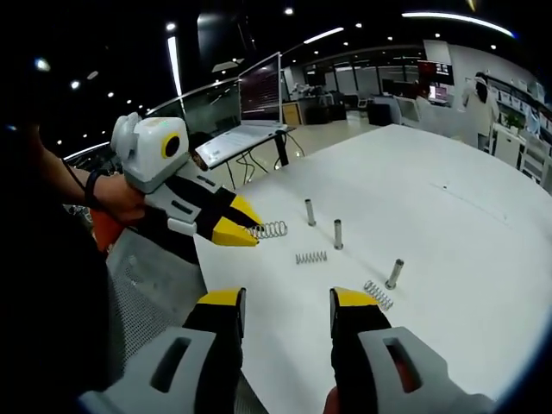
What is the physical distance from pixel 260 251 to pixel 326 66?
20.549ft

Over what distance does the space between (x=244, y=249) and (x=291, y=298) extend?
0.149 meters

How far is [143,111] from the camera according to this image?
390.9 centimetres

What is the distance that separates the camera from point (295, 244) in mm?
335

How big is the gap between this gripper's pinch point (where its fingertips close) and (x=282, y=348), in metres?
0.131

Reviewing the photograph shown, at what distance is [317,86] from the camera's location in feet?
14.674

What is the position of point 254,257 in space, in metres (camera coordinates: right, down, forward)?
(-0.054, 0.087, 0.333)

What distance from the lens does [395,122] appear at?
333.6 centimetres

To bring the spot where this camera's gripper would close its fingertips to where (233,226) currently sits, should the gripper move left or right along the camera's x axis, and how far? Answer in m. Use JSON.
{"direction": "left", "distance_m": 0.054}

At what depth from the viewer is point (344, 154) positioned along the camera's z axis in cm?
62.1

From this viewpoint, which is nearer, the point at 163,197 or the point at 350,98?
the point at 163,197

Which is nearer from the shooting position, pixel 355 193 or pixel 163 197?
pixel 163 197

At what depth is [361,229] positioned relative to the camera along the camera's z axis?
0.322 metres

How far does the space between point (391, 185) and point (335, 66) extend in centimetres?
600.4

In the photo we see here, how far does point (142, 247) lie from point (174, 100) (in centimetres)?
628.0

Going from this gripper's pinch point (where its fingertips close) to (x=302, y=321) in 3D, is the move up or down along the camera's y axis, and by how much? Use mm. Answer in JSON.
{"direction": "down", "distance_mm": 88}

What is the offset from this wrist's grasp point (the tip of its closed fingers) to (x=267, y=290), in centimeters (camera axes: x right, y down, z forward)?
(-2.8, 6.3, 14.3)

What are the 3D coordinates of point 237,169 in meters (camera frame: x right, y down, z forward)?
(-0.784, -0.719, 3.043)

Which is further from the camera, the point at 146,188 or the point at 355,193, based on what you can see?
the point at 355,193

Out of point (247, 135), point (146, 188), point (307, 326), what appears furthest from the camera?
point (247, 135)

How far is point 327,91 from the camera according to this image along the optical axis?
14.735 ft

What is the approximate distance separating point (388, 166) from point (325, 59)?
6091 mm

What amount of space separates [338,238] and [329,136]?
3.632 m

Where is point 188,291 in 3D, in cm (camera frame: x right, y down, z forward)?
(-16.9, 14.3, 27.3)

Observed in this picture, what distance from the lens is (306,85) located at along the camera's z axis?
456.4cm

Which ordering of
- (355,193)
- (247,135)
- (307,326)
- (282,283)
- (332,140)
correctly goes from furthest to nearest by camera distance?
(332,140) → (247,135) → (355,193) → (282,283) → (307,326)

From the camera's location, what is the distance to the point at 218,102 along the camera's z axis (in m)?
4.989
